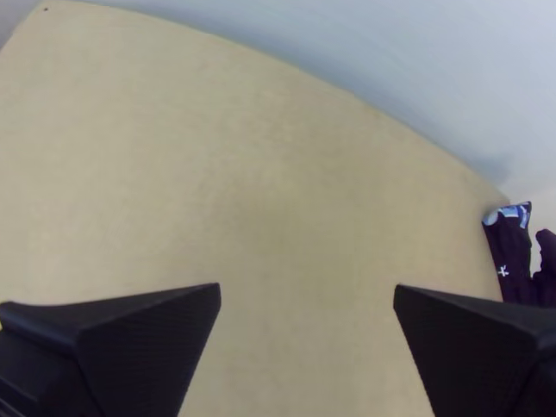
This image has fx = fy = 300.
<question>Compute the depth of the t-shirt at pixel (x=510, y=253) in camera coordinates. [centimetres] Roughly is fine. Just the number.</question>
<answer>53</answer>
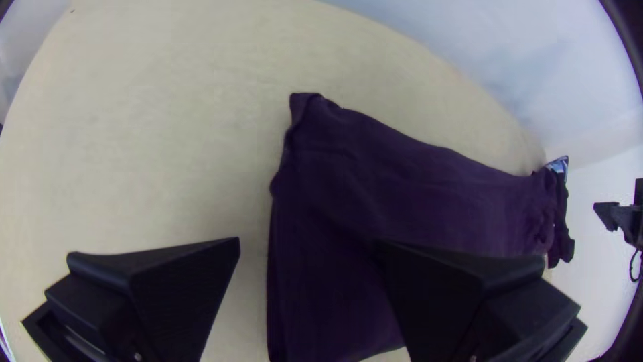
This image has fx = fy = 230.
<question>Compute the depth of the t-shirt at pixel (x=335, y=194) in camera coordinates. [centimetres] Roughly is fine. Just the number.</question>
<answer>14</answer>
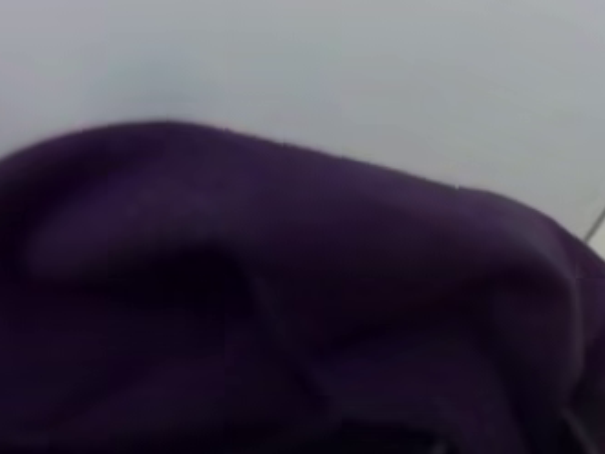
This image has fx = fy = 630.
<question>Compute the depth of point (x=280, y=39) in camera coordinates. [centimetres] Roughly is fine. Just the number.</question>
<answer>39</answer>
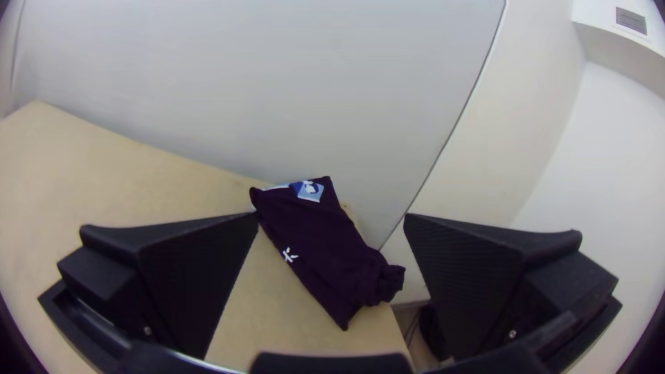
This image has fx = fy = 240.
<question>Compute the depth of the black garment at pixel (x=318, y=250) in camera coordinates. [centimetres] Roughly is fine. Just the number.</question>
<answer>37</answer>
